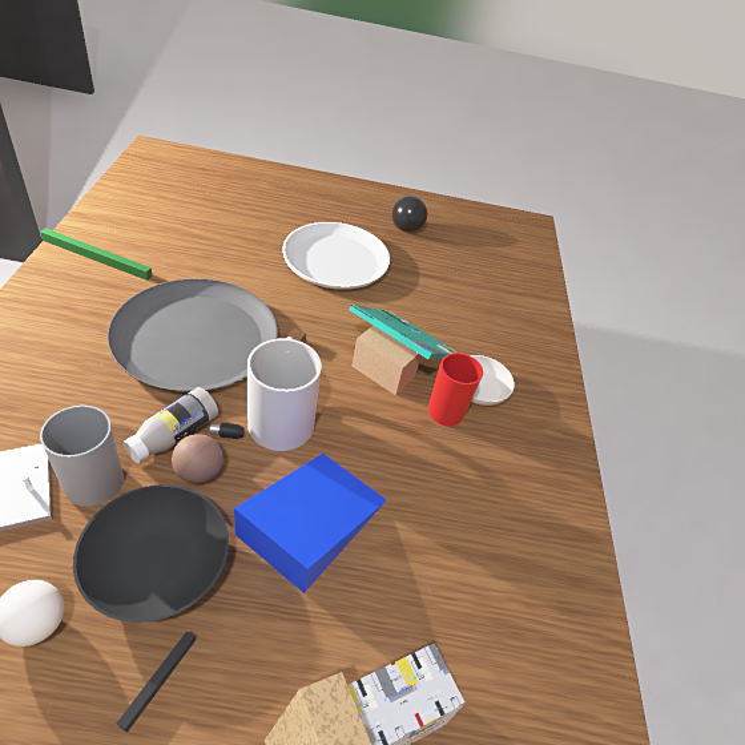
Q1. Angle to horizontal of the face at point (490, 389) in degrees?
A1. 0 deg

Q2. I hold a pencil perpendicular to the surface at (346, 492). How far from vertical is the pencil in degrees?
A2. 21 deg

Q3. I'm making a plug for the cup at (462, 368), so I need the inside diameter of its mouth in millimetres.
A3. 51 mm

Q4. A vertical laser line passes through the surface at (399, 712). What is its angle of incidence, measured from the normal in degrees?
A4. 0 deg

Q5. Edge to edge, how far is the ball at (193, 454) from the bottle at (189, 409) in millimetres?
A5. 13 mm

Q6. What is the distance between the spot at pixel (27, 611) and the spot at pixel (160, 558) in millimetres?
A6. 131 mm

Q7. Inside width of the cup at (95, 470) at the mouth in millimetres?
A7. 62 mm

